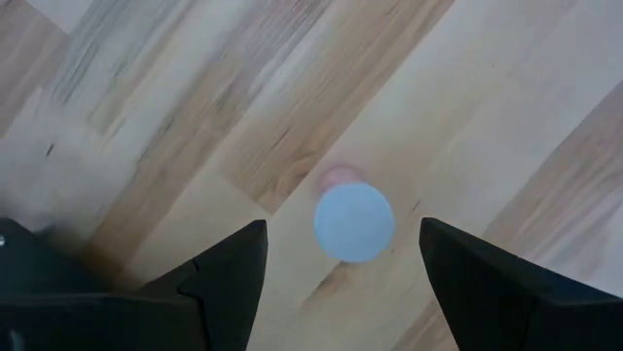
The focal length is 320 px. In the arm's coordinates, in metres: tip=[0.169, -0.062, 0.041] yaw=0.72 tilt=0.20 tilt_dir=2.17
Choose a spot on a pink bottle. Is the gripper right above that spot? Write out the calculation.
Pink bottle: pixel (352, 223)
Going straight down, the gripper lands at: (343, 233)
Gap right in the picture ≈ 0.002 m
Gap up in the picture ≈ 0.005 m
Picture right, in the arm's axes = (cos(yaw), sin(yaw)) = (cos(0.72), sin(0.72)) = (0.752, 0.659)
Picture up, in the arm's axes = (-sin(yaw), cos(yaw)) = (-0.659, 0.752)
Move = gap right × picture right + gap up × picture up = 0.002 × (0.752, 0.659) + 0.005 × (-0.659, 0.752) = (-0.002, 0.005) m
Goal = tip + move = (0.169, -0.062) + (-0.002, 0.005) = (0.167, -0.057) m
Length of the move = √((-0.002)² + 0.005²) = 0.005 m
Lined up (within 0.02 m)? 0.005 < 0.02, so yes
